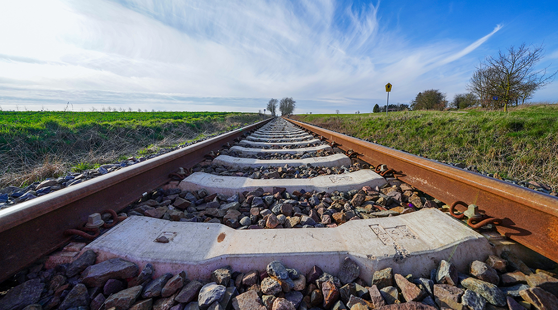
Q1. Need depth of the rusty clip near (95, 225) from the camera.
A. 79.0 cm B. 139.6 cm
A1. A

